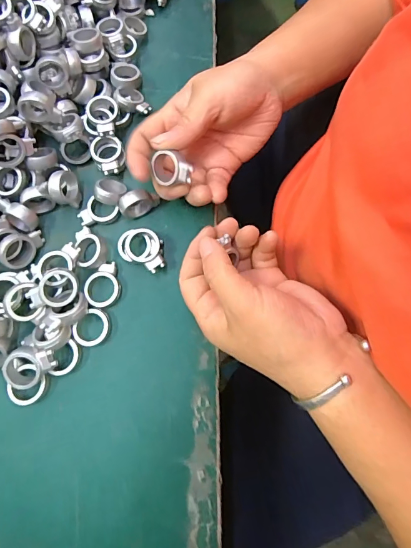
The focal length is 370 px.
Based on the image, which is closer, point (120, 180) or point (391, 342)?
point (391, 342)

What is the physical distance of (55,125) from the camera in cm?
28.0

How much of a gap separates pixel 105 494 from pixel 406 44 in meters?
0.335

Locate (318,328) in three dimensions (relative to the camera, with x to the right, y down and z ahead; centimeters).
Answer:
(6.5, 2.6, 23.2)

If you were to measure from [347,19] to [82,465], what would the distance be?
37.5cm

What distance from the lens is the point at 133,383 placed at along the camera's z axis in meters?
0.290

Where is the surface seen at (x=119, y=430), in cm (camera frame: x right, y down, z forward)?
(-6.0, 10.0, 28.8)

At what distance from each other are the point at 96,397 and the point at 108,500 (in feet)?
0.203

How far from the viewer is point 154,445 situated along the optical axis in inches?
11.29

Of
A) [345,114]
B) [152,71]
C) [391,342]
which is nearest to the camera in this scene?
[391,342]

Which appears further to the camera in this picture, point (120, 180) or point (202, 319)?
point (120, 180)

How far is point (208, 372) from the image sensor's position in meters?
0.293

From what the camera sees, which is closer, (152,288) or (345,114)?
(345,114)

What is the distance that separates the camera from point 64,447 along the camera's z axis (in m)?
0.286

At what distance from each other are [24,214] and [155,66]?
184mm

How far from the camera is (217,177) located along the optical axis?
0.876ft

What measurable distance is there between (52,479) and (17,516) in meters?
0.028

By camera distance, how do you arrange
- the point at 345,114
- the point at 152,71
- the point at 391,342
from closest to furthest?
1. the point at 391,342
2. the point at 345,114
3. the point at 152,71

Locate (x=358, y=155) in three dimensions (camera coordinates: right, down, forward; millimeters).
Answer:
(98, -79, 230)

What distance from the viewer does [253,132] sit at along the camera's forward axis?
0.269 meters

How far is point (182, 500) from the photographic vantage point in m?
0.283

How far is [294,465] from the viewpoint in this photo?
455 millimetres

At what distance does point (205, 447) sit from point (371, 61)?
27.6cm
